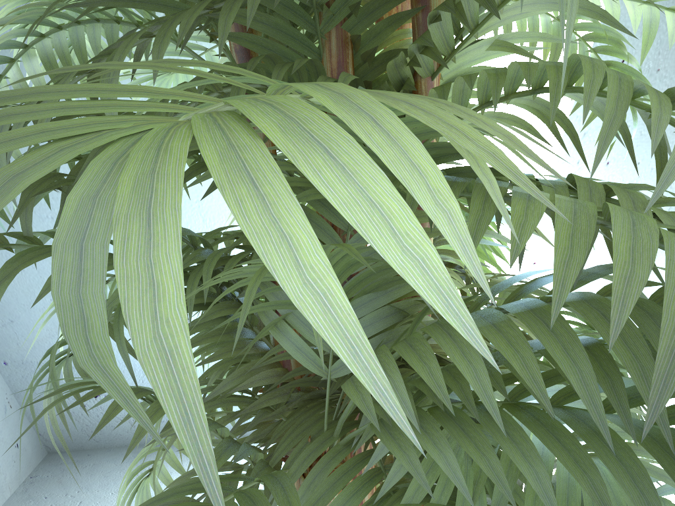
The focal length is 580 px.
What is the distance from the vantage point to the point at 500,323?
0.29 m

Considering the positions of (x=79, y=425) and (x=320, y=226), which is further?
(x=79, y=425)

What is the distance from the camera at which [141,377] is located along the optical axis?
213 centimetres

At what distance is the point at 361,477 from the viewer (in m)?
0.41

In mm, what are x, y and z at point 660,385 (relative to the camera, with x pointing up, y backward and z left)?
(-45, -198, -109)

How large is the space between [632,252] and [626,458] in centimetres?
11

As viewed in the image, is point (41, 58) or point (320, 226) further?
point (41, 58)

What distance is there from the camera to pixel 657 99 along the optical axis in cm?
32

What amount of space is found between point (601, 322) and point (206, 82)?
201 millimetres

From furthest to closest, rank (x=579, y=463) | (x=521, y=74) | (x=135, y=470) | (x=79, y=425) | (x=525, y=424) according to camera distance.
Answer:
(x=79, y=425) → (x=135, y=470) → (x=521, y=74) → (x=525, y=424) → (x=579, y=463)

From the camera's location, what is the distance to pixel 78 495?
2030 millimetres

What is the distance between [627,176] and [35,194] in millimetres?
1728

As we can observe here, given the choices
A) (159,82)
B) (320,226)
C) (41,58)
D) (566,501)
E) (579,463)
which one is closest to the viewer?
(579,463)

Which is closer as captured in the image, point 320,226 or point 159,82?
point 320,226

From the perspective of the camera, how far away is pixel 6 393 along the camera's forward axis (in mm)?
2059

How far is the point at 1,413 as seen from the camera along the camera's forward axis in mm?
2017

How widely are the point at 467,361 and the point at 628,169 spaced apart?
5.49 ft

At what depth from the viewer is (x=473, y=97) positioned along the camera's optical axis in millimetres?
548

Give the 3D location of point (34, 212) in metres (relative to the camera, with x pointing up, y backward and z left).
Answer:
(0.11, -1.59, 0.83)

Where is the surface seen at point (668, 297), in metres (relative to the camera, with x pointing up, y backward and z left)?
(-0.02, -0.21, -0.12)

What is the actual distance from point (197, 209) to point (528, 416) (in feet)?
4.72

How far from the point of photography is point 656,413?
195 millimetres

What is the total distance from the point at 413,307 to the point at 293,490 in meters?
0.16
